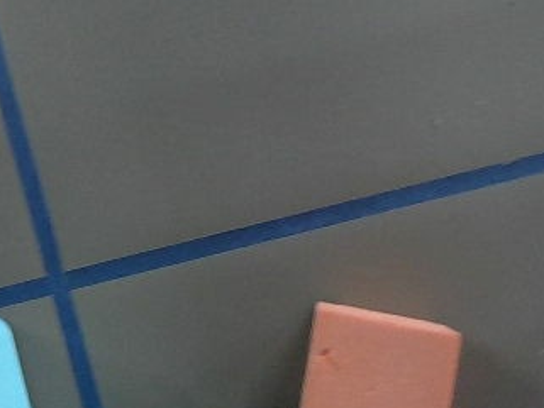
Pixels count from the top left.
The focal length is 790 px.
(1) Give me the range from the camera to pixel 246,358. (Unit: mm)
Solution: 386 mm.
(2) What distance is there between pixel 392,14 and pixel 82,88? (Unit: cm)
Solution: 15.7 cm.
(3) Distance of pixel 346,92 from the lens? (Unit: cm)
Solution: 39.1 cm.
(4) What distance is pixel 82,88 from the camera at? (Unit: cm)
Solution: 39.4 cm.
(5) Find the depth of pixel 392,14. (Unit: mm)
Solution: 392 mm.
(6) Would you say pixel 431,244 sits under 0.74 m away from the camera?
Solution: Yep.
